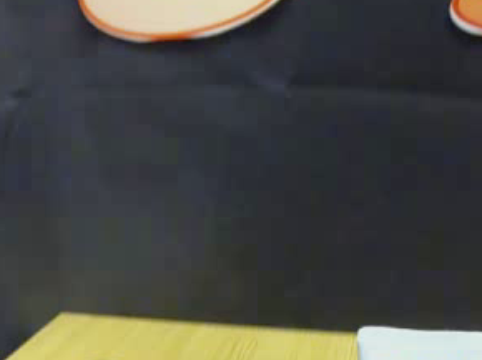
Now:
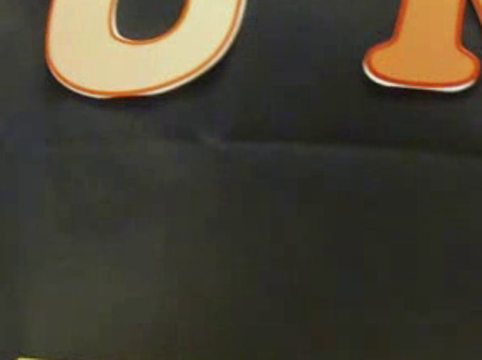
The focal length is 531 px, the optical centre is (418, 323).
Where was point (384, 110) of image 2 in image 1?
[469, 57]
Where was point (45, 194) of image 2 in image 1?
[84, 145]
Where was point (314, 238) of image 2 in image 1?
[388, 191]
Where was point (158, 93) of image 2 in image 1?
[210, 35]
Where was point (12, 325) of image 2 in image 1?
[52, 283]
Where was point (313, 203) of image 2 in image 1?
[387, 154]
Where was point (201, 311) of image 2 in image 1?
[261, 266]
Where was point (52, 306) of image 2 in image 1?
[96, 262]
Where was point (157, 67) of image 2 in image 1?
[209, 6]
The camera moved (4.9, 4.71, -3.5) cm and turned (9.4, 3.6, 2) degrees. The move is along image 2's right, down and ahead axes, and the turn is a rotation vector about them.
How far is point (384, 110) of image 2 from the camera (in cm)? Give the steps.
Same point in image 1: (469, 57)
Lens distortion: too large to triangulate
Estimated depth ≈ 54.4 cm
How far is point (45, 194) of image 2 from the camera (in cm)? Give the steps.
Same point in image 1: (84, 145)
Lens distortion: too large to triangulate
Estimated depth ≈ 53.6 cm
